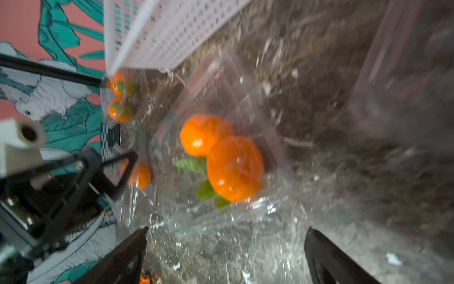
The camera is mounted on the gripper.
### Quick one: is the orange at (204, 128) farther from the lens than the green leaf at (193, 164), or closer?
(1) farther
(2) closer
(2) closer

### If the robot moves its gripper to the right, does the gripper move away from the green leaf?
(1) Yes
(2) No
(1) Yes

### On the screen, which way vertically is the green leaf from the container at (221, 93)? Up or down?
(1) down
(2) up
(1) down

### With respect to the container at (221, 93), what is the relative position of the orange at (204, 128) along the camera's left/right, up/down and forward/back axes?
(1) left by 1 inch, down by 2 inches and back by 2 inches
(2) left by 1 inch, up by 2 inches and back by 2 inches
(1) left by 1 inch, down by 2 inches and back by 2 inches

